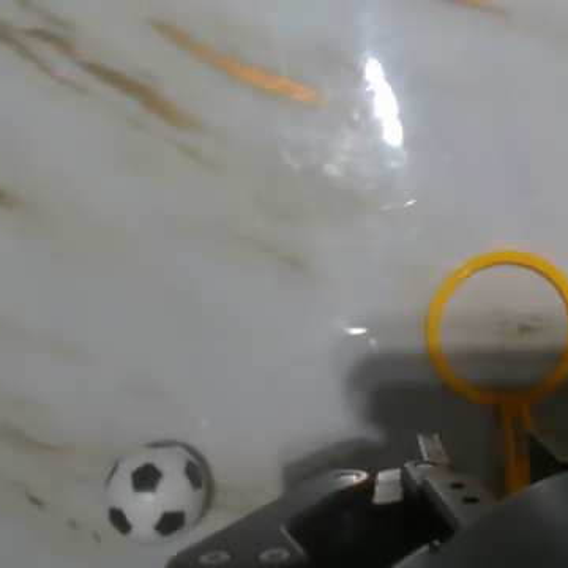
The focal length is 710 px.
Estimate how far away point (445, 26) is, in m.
0.266
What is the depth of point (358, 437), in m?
0.278
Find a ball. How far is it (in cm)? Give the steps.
Location: (158, 478)
Endpoints: (108, 495), (207, 490)
Apparent size = √((207 - 108)² + (495 - 490)²) = 99 px
Real size ≈ 3.4 cm
Distance = focal length × real size / apparent size = 710 × 3.4 / 99 = 24.4 cm
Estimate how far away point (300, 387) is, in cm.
27.7
